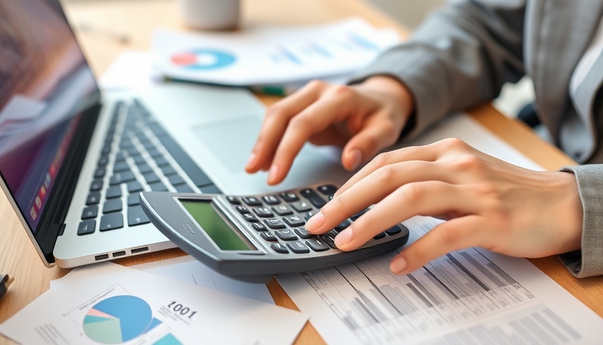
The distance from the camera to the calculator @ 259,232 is 0.52 meters.
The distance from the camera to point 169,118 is 0.71 meters.
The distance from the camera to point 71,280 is 0.52 meters.
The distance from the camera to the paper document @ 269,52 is 0.85 meters.
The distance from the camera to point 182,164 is 0.63 meters.
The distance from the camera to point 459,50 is 0.75 meters.
